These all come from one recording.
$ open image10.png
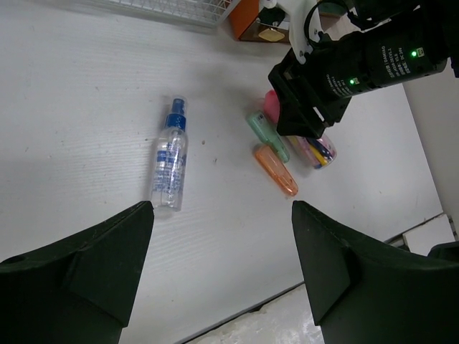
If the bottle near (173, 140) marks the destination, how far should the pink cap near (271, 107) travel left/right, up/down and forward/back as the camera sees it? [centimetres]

11.9 to the left; 5.8 down; 9.2 back

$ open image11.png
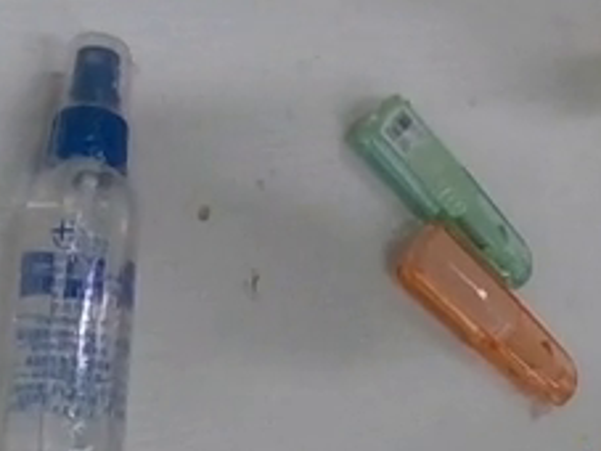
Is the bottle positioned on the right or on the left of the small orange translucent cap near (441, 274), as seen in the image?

left

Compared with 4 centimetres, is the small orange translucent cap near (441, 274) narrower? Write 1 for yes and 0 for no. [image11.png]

1

